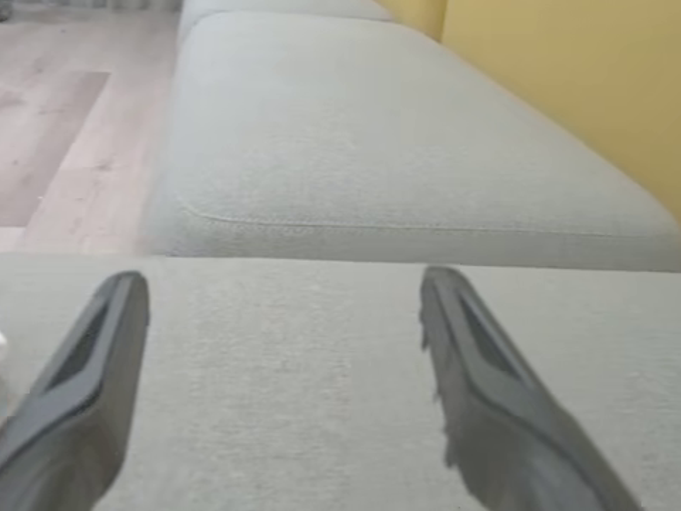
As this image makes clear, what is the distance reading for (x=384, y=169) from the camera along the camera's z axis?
2.367 ft

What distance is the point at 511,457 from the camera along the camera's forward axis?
78 mm

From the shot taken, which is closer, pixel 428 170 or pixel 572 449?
pixel 572 449

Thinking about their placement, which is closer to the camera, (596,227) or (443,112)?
(596,227)

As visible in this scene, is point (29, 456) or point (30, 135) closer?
point (29, 456)

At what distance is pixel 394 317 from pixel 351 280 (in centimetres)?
5.9

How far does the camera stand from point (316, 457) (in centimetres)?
31.1

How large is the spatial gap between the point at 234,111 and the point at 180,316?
487mm

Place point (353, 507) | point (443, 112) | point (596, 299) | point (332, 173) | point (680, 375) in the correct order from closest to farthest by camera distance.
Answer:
point (353, 507) < point (680, 375) < point (596, 299) < point (332, 173) < point (443, 112)

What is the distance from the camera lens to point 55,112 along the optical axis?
75.05 inches

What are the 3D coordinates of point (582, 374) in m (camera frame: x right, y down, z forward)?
(0.130, 0.064, 0.387)

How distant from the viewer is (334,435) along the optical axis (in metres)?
0.33

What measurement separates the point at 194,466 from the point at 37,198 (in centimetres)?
125.1

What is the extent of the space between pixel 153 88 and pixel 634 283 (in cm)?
200.7

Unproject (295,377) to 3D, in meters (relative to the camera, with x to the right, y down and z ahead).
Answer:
(-0.024, 0.063, 0.361)

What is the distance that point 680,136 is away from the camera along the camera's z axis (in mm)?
822

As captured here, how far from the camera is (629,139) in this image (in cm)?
91.5

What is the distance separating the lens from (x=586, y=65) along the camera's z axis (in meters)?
1.02

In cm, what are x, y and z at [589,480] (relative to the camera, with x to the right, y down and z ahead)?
(2.5, 2.2, 7.2)

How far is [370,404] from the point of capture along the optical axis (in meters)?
0.35

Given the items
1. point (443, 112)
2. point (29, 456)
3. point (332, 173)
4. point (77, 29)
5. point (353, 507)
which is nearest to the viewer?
point (29, 456)

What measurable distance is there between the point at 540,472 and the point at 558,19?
1.16m

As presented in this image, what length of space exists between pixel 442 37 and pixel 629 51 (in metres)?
0.79
